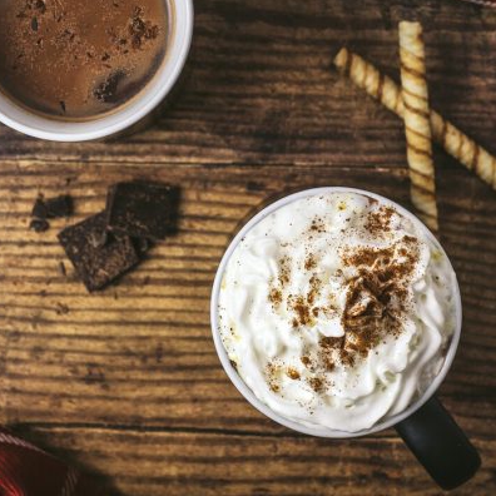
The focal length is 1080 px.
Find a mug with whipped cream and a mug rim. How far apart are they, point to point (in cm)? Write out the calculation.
Mug with whipped cream: pixel (345, 322), depth ≈ 37.6 cm
Mug rim: pixel (317, 427), depth ≈ 39.3 cm
Difference in the image plane ≈ 4.1 cm
Depth difference = 39.3 − 37.6 = 1.7 cm
Straight-line distance = √(difference in the image plane² + depth difference²) = √(4.1² + 1.7²) = 4.4 cm
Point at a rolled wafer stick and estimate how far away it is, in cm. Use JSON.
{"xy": [417, 122], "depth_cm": 43.4}
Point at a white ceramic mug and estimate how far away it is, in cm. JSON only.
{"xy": [413, 417], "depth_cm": 38.1}
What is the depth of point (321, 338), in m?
0.381
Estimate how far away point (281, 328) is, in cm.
38.2
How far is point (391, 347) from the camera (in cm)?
37.7
